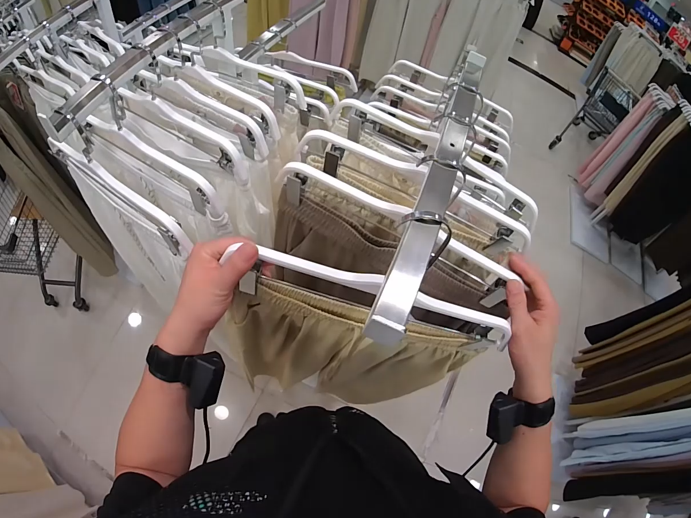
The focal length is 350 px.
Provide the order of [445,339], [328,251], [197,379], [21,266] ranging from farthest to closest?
[21,266], [328,251], [445,339], [197,379]

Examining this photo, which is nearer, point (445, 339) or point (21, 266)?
point (445, 339)

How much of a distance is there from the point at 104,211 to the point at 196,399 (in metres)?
0.372

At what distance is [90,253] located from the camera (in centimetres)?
107.5

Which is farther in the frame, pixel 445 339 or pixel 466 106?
pixel 445 339

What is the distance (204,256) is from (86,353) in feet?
5.293

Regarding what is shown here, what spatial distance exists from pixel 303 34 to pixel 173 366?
198.3cm

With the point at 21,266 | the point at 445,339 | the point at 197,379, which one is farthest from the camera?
the point at 21,266

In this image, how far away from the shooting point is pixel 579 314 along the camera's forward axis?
1.830 meters

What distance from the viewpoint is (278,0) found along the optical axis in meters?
1.703

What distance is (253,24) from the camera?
6.221ft

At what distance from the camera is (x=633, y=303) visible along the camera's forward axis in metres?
1.929

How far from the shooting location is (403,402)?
5.309ft

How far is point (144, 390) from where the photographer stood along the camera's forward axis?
0.344 meters

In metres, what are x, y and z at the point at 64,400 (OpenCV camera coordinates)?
(-1.352, 0.705, 1.205)

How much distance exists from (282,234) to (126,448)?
0.390 meters

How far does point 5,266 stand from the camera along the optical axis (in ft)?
3.050

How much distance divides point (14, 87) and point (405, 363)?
123.3 centimetres

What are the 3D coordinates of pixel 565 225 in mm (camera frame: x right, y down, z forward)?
(1561, -226, 2131)

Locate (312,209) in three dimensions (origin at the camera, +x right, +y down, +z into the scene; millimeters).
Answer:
(-45, -67, 475)

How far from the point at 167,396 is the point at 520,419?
43.2 cm

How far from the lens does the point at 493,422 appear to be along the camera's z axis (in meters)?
0.377
